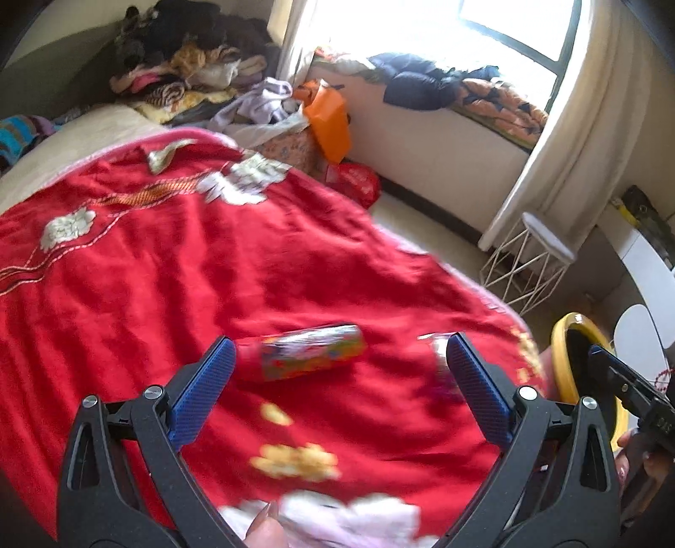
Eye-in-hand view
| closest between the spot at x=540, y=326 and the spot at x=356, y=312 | spot at x=356, y=312 |
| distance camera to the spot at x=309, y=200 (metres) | 0.327 |
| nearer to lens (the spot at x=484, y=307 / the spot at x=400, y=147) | spot at x=484, y=307 |
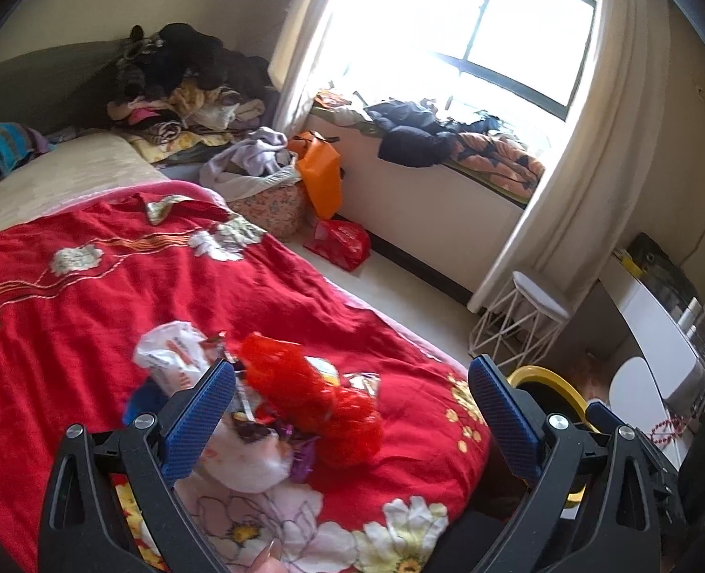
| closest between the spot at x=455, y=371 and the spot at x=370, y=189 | spot at x=455, y=371 |
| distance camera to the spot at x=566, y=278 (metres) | 1.097 |
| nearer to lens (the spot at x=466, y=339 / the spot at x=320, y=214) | spot at x=466, y=339 |
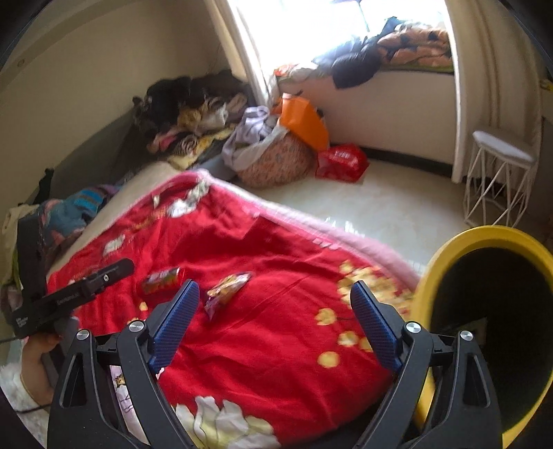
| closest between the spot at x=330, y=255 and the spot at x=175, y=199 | spot at x=330, y=255 |
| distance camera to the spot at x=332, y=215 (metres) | 1.076 |
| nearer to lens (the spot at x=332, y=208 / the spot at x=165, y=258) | spot at x=165, y=258 |
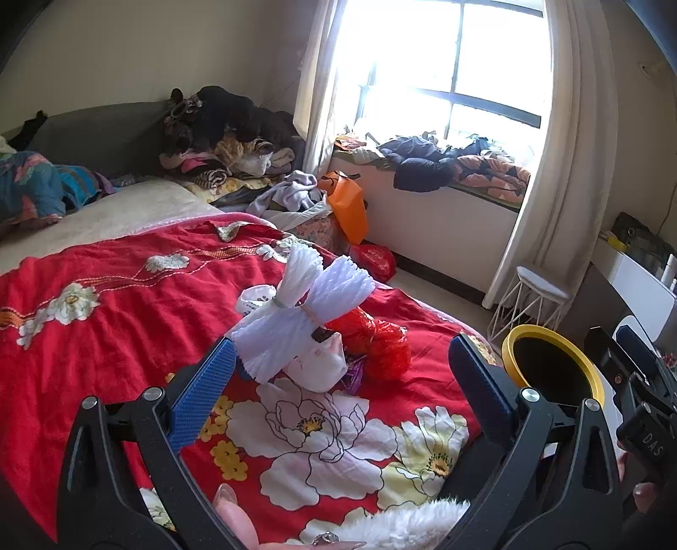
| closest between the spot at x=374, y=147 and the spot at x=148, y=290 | spot at x=148, y=290 |
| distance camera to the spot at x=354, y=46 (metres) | 1.462 |
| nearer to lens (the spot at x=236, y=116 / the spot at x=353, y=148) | spot at x=236, y=116 |
